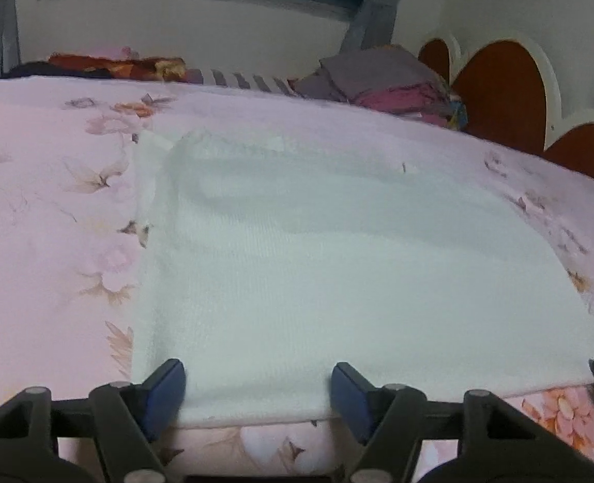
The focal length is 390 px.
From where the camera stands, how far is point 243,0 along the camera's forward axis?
1653mm

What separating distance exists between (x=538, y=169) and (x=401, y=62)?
114.0 centimetres

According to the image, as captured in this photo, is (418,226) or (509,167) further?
(509,167)

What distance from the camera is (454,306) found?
22.3 centimetres

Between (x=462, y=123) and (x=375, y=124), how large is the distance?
1280mm

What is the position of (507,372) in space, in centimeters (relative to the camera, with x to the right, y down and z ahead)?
(12.3, 7.1, 18.7)

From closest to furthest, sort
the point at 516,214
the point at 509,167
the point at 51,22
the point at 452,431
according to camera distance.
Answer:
the point at 452,431 < the point at 516,214 < the point at 509,167 < the point at 51,22

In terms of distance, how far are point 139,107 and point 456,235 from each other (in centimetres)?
32.1

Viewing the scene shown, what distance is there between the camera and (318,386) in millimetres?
155

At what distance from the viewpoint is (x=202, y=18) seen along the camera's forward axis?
164.2 centimetres

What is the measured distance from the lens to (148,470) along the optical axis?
57 millimetres

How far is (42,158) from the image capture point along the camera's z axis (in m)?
0.23

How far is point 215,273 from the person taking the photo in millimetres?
192

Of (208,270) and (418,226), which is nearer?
(208,270)

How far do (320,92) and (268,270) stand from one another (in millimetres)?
1614

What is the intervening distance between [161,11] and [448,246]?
1.88 metres

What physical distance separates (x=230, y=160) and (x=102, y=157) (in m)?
0.10

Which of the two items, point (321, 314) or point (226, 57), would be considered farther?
point (226, 57)

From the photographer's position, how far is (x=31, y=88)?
0.35 m

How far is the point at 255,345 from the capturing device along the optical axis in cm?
16.5

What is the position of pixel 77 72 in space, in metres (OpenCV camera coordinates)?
(-0.651, -0.540, 0.955)

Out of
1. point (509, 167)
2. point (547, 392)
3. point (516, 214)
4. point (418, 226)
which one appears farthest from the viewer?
point (509, 167)

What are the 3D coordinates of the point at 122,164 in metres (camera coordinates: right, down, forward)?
(-0.124, -0.058, 0.253)
